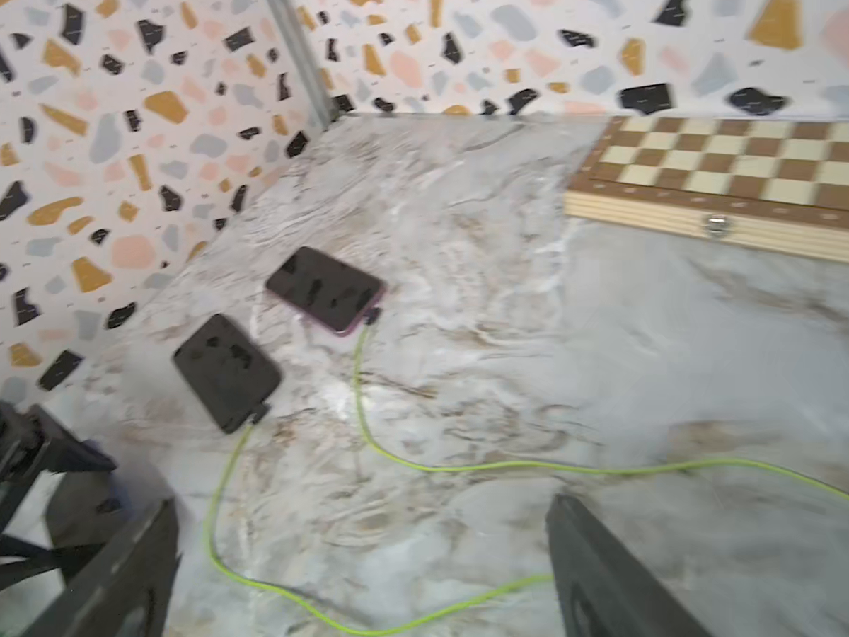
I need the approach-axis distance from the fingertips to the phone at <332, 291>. 37.1 centimeters.
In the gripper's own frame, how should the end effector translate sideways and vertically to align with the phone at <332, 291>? Left 3.6 centimeters; down 17.2 centimeters.
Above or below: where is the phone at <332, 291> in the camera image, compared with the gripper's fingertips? Above.
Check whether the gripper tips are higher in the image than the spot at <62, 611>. Yes.
